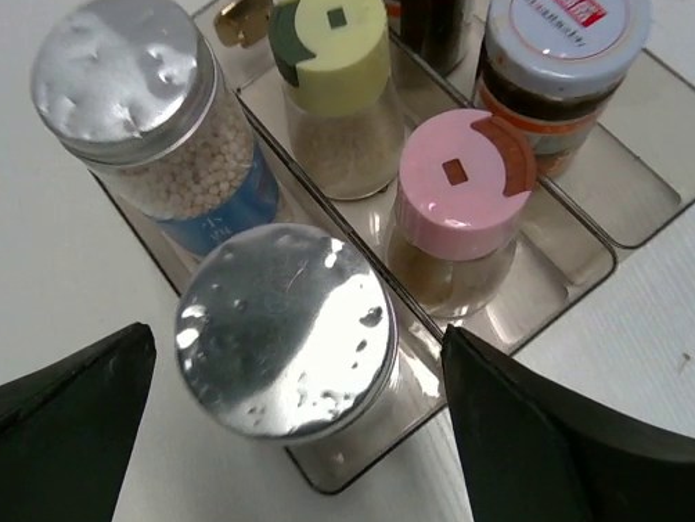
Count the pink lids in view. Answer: One
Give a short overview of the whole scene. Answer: Several small jars and bottles stand in shallow, see-through trays on a pale surface. Their lids come in different colours, including silver, pink and yellow-green, and one silver-lidded jar holds small pale pellets. Two dark gripper fingers reach in from the bottom corners, on either side of the nearest silver lid.
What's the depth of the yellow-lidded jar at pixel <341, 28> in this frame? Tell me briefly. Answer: Close to 0.213m.
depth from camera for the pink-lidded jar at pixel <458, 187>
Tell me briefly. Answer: Somewhere near 0.189m.
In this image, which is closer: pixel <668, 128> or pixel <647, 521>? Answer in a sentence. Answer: I'd say pixel <647, 521>.
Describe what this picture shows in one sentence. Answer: A gripper with two dark fingers is positioned around a silver-lidded container, with several other small jars standing in trays on a pale surface.
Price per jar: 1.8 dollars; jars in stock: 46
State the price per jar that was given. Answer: The price per jar is 1.8 dollars.
